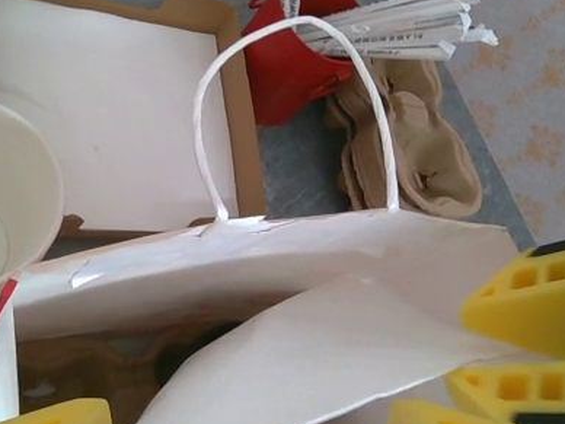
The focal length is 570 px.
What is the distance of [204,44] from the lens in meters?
0.531

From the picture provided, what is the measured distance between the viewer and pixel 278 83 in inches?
19.73

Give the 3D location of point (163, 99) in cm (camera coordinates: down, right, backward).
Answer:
(-9.6, -10.2, -48.6)

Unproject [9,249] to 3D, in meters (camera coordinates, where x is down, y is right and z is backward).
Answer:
(0.021, -0.149, -0.302)

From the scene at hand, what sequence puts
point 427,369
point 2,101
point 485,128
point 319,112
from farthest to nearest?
1. point 485,128
2. point 319,112
3. point 2,101
4. point 427,369

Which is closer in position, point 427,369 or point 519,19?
point 427,369

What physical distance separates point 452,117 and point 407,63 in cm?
16.8

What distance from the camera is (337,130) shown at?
610 mm

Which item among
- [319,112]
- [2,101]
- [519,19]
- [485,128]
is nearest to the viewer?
[2,101]

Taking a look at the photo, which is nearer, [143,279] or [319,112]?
[143,279]

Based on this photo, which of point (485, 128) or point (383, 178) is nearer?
point (383, 178)

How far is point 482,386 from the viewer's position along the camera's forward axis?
19.9 cm

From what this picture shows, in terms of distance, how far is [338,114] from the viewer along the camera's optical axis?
561 mm

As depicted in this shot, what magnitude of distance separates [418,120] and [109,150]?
0.278 meters

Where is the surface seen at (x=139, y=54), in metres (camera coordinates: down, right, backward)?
(-0.136, -0.125, -0.488)

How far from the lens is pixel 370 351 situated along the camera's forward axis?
234 millimetres

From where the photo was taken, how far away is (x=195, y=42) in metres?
0.527

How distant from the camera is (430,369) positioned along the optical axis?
214 mm

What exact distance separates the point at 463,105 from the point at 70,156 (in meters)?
0.519

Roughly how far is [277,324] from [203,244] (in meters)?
0.085

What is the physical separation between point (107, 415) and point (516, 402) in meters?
0.145

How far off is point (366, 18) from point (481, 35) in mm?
101

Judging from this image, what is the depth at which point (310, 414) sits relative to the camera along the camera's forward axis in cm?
19.3
